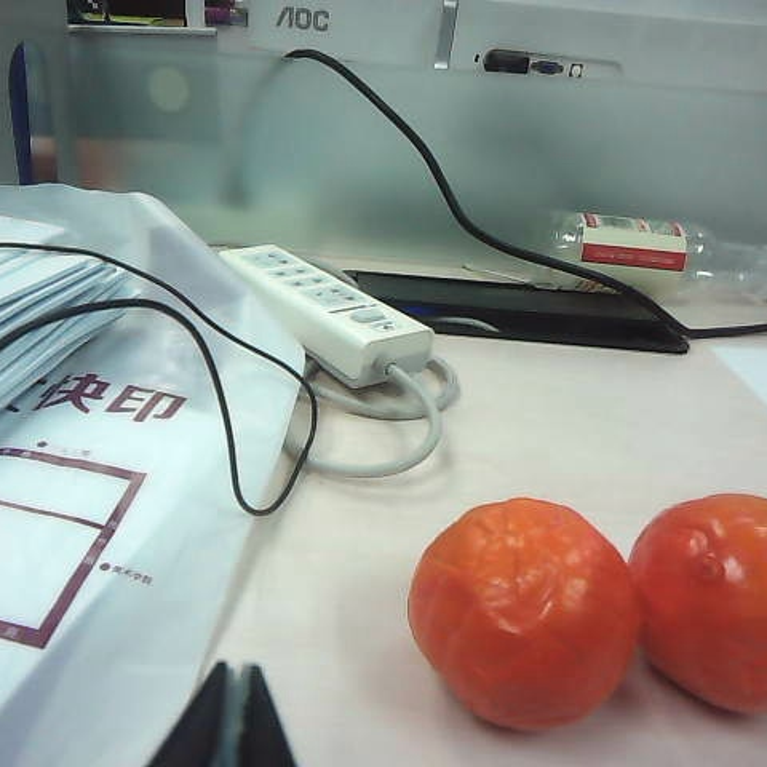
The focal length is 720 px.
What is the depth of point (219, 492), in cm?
33.1
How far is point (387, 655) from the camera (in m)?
0.286
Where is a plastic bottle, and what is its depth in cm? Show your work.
Pixel: (665, 259)
Endpoints: (663, 295), (671, 222)
Size in pixels = √((671 − 663)² + (295 − 222)²) = 73 px
True size ≈ 5.9 cm
Depth = focal length × true size ÷ size in pixels = 720 × 5.9 ÷ 73 = 58.2 cm
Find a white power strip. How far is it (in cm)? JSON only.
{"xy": [345, 328], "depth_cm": 44.3}
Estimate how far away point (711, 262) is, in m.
0.603
